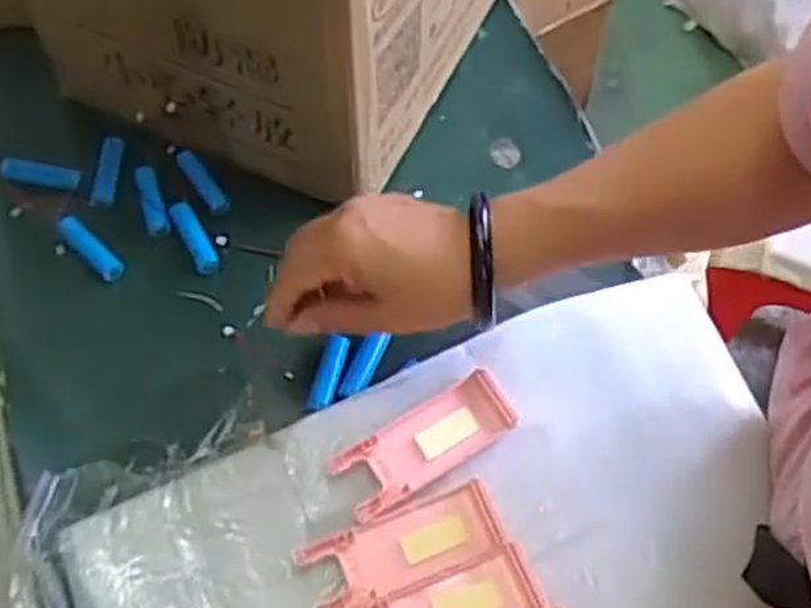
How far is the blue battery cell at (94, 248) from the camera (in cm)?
54.8
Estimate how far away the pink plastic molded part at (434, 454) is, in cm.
49.0
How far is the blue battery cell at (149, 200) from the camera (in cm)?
56.9
